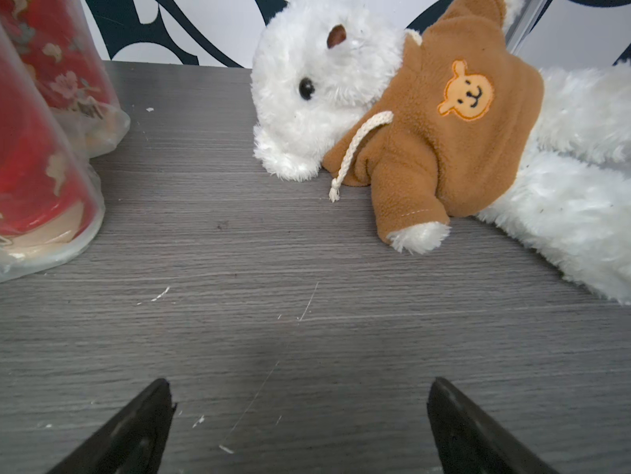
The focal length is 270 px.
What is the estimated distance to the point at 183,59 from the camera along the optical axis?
375 mm

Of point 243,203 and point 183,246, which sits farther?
point 243,203

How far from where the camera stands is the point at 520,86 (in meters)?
0.182

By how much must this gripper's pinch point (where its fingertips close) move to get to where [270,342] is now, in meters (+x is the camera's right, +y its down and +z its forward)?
(-0.023, 0.005, 0.057)

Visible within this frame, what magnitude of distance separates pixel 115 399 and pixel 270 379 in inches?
3.04

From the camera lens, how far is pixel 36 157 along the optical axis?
0.134m

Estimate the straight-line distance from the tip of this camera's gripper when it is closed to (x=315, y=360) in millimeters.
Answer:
56

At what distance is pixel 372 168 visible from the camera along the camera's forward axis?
0.635 feet

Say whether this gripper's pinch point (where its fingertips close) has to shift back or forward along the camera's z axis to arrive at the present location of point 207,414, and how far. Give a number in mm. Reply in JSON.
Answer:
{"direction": "forward", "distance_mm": 34}

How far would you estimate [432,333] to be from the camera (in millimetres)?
166

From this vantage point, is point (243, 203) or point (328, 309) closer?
point (328, 309)

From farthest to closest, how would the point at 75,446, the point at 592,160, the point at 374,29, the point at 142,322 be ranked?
the point at 592,160 > the point at 374,29 > the point at 142,322 > the point at 75,446

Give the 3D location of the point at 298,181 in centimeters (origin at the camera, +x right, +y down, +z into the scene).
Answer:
(-1.6, -4.5, 23.3)

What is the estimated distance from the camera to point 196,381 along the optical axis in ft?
0.449

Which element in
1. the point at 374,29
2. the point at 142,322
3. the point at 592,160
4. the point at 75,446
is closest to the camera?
the point at 75,446

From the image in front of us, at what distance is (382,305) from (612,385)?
0.439ft

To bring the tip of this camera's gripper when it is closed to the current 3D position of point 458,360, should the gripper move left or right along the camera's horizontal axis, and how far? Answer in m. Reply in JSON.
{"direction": "right", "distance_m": 0.086}

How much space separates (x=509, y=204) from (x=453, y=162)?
0.049 metres

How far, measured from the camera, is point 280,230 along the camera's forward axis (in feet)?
0.656

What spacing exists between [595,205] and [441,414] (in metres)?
0.167

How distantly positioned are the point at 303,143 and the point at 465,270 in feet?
0.486

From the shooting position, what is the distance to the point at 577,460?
0.136 metres

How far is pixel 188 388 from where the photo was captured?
0.442 ft

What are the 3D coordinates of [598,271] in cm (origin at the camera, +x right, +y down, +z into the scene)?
(17.0, 1.9, 16.7)

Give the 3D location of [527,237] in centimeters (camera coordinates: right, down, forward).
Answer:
(14.6, 0.0, 19.0)

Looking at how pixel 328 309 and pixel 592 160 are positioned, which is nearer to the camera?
pixel 328 309

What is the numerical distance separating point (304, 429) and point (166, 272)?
0.399 ft
